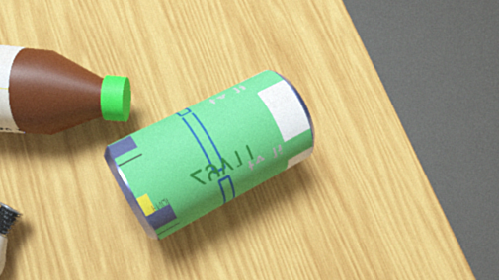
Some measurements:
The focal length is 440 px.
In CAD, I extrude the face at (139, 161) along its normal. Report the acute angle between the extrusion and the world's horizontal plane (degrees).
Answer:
80 deg.
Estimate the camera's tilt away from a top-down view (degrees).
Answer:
22 deg.
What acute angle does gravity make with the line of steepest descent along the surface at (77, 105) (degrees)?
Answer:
39 deg.
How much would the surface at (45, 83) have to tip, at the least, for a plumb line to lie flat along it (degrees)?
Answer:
62 deg.
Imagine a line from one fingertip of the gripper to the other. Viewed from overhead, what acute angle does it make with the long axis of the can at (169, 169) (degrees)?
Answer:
31 deg.
